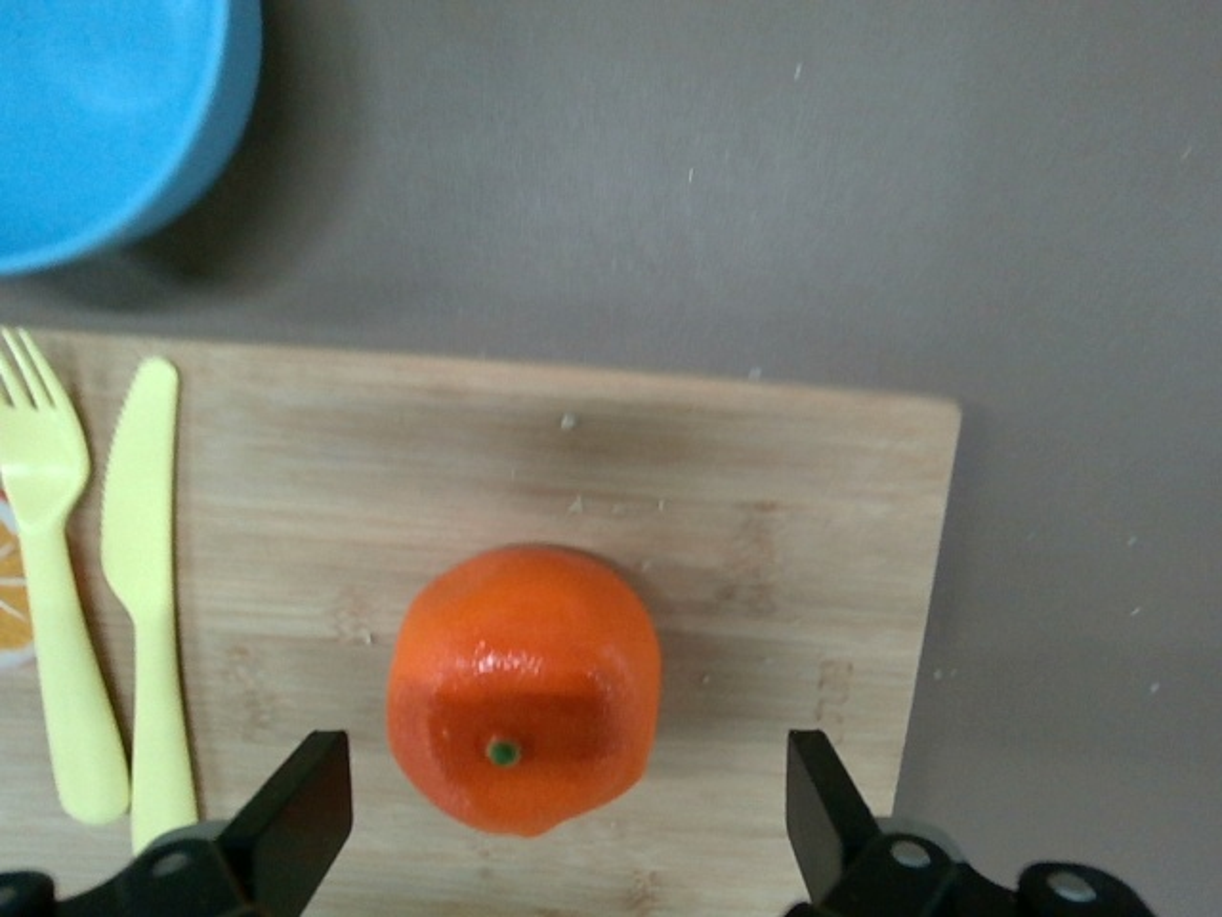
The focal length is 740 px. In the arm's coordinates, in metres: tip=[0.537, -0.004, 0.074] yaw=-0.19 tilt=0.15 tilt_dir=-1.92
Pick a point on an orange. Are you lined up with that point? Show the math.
Orange: at (524, 692)
Where the gripper would land: (574, 717)
Offset right in the image ≈ -0.012 m
Offset up in the image ≈ 0.007 m
Image right, in the arm's axes = (cos(yaw), sin(yaw)) = (cos(-0.19), sin(-0.19)) = (0.982, -0.189)
Image up, in the arm's axes = (-sin(yaw), cos(yaw)) = (0.189, 0.982)
Move = offset right × image right + offset up × image up = -0.012 × (0.982, -0.189) + 0.007 × (0.189, 0.982) = (-0.010, 0.009) m
Target = tip + move = (0.537, -0.004) + (-0.010, 0.009) = (0.527, 0.005) m
Distance to move = √((-0.010)² + 0.009²) = 0.013 m
Lined up (within 0.02 m)? 0.013 < 0.02, so yes
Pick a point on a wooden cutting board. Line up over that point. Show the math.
Wooden cutting board: at (770, 514)
Where the gripper would land: (574, 717)
Offset right in the image ≈ 0.055 m
Offset up in the image ≈ 0.031 m
Image right, in the arm's axes = (cos(yaw), sin(yaw)) = (cos(-0.19), sin(-0.19)) = (0.982, -0.189)
Image up, in the arm's axes = (-sin(yaw), cos(yaw)) = (0.189, 0.982)
Move = offset right × image right + offset up × image up = 0.055 × (0.982, -0.189) + 0.031 × (0.189, 0.982) = (0.060, 0.020) m
Target = tip + move = (0.537, -0.004) + (0.060, 0.020) = (0.597, 0.016) m
Distance to move = √(0.060² + 0.020²) = 0.063 m
Lined up already (within 0.02 m)? 0.063 ≥ 0.02, so no
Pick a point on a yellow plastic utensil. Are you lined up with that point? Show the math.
Yellow plastic utensil: at (44, 453)
Where the gripper would land: (574, 717)
Offset right in the image ≈ -0.157 m
Offset up in the image ≈ 0.055 m
Image right, in the arm's axes = (cos(yaw), sin(yaw)) = (cos(-0.19), sin(-0.19)) = (0.982, -0.189)
Image up, in the arm's axes = (-sin(yaw), cos(yaw)) = (0.189, 0.982)
Move = offset right × image right + offset up × image up = -0.157 × (0.982, -0.189) + 0.055 × (0.189, 0.982) = (-0.144, 0.084) m
Target = tip + move = (0.537, -0.004) + (-0.144, 0.084) = (0.393, 0.080) m
Distance to move = √((-0.144)² + 0.084²) = 0.167 m
Lined up (within 0.02 m)? 0.167 ≥ 0.02, so no
